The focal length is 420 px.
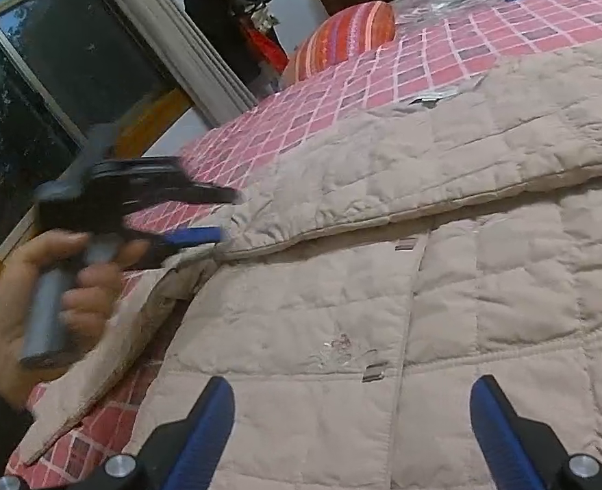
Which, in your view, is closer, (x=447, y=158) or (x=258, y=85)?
(x=447, y=158)

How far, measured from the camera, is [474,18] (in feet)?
2.09

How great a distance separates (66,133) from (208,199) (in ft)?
5.77

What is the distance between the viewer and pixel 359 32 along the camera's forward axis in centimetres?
152.3

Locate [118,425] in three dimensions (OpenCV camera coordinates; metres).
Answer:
(-0.189, 0.174, 0.368)

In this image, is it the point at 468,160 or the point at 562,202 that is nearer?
the point at 562,202

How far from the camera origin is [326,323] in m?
0.27

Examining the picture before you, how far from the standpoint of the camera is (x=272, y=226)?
379mm

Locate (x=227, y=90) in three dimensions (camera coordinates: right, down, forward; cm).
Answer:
(-43.0, -86.6, 224.3)

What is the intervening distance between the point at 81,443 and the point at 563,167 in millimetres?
515

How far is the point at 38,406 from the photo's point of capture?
511 millimetres

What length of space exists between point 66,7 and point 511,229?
2410 mm

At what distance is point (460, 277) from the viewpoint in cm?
23.2

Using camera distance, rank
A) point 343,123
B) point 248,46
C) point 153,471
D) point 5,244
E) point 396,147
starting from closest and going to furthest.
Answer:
point 153,471 → point 396,147 → point 343,123 → point 5,244 → point 248,46

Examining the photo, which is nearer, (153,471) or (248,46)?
(153,471)

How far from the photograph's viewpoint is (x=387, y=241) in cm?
29.7

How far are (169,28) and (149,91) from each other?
362 millimetres

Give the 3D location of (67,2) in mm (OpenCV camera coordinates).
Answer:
(-1290, -1311, 1729)

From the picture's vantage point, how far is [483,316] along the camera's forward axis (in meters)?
0.20

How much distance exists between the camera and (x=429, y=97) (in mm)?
433

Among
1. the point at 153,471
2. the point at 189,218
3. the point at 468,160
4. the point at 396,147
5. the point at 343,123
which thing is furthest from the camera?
the point at 189,218

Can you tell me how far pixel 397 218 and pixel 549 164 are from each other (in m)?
0.11

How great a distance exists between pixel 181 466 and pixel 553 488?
0.08 metres
